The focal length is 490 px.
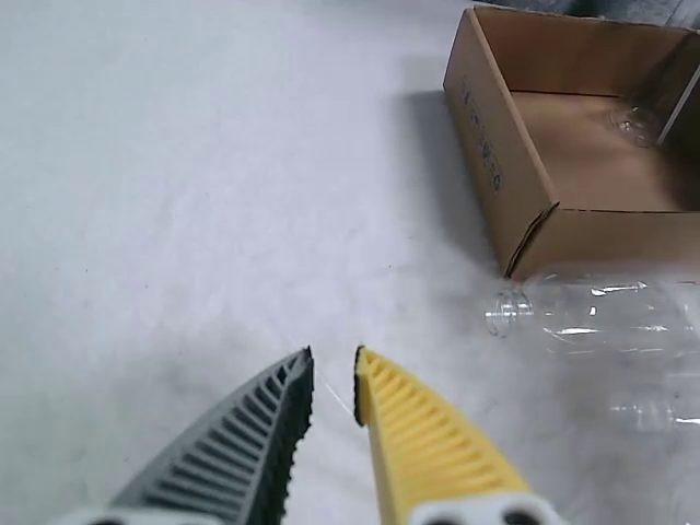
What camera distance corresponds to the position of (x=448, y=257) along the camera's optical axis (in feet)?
0.764

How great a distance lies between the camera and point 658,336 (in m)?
0.221

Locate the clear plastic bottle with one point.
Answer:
(596,317)

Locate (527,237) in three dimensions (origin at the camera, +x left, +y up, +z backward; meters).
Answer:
(-0.078, 0.011, -0.216)

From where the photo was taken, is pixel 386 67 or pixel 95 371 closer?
pixel 95 371

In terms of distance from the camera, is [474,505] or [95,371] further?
[95,371]

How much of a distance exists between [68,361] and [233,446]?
12.4 centimetres

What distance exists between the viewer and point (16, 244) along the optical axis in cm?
20.8

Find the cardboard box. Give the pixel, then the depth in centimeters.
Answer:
[498, 176], 24.3 centimeters

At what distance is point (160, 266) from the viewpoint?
0.213m

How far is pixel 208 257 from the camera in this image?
0.219 metres

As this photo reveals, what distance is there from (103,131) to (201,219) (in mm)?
75

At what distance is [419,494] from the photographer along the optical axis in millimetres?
81

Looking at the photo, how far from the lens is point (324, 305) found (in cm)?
21.1

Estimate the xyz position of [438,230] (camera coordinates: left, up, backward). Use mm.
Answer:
(-43, 16, -241)

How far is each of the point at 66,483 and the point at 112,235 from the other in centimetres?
10.3

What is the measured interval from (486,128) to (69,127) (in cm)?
21.2

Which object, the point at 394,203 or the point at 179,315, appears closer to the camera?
the point at 179,315

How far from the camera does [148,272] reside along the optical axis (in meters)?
0.210
